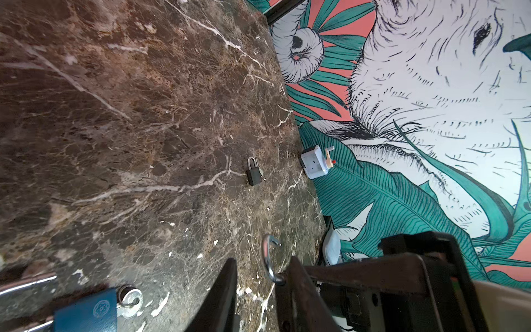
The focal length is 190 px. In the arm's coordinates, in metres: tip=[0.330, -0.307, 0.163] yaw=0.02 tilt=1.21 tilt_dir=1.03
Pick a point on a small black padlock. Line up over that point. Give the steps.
Small black padlock: at (253, 172)
Going straight down, the gripper lands at: (125, 264)
Error right in the picture ≈ 0.171 m
Error up in the picture ≈ 0.137 m
Picture right, in the arm's axes = (cos(yaw), sin(yaw)) = (cos(0.02), sin(0.02)) = (1.000, 0.020)
Picture up, in the arm's axes = (-sin(yaw), cos(yaw)) = (-0.020, 1.000)
Move = error right × picture right + error up × picture up = 0.171 × (1.000, 0.020) + 0.137 × (-0.020, 1.000) = (0.168, 0.140) m
Goal = tip + move = (0.330, -0.307) + (0.168, 0.140) = (0.498, -0.167) m
Distance to move = √(0.168² + 0.140²) = 0.219 m
Lined up already (within 0.02 m)? 0.219 ≥ 0.02, so no
